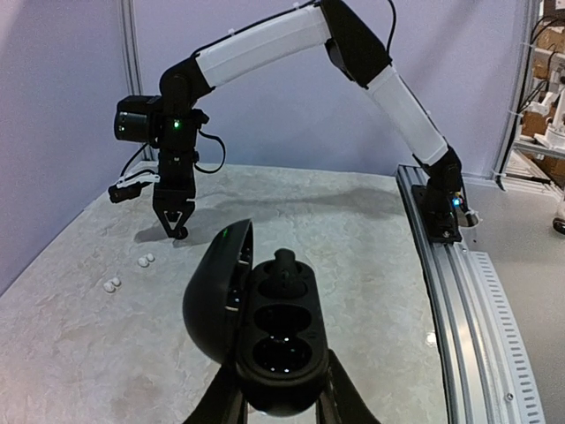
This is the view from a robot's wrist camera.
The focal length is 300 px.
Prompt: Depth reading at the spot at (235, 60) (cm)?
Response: 35.9 centimetres.

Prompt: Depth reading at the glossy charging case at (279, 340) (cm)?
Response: 7.3 centimetres.

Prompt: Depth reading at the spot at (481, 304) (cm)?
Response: 36.6 centimetres.

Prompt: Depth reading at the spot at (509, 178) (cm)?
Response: 70.2 centimetres.

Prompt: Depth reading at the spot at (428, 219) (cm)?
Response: 53.2 centimetres.

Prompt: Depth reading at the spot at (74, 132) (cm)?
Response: 56.1 centimetres.

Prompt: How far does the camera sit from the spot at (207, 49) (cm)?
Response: 35.0 centimetres.

